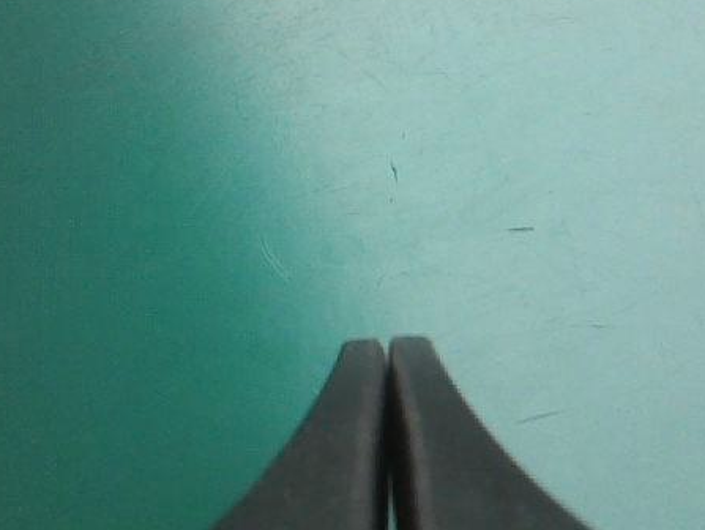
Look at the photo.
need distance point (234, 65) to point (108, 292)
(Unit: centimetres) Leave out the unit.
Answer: 10.6
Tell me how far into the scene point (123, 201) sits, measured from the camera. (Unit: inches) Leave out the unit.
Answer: 11.7
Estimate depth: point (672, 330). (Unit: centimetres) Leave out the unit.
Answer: 25.2
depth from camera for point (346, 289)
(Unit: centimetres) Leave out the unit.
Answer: 27.1
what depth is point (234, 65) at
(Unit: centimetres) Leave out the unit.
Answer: 32.0
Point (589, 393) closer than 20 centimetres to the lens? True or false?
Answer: False.
